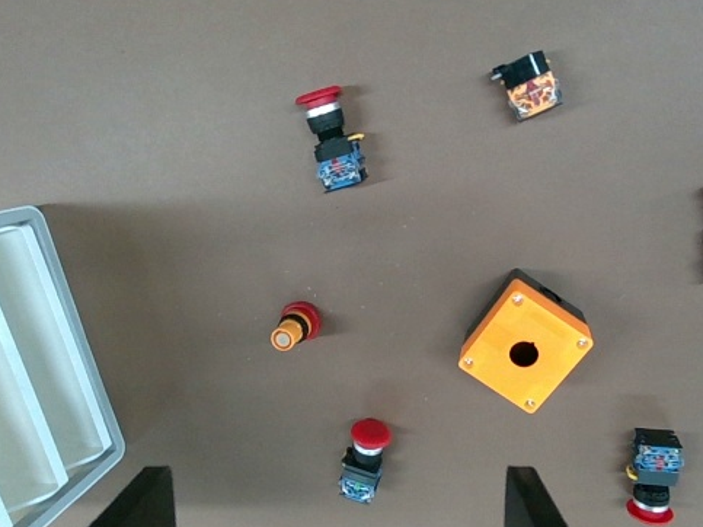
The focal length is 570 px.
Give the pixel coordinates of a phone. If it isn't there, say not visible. not visible
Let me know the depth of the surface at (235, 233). around 52.7 cm
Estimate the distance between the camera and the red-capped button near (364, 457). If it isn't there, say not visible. around 52.1 cm
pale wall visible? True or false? false
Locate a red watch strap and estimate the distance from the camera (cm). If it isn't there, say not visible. not visible
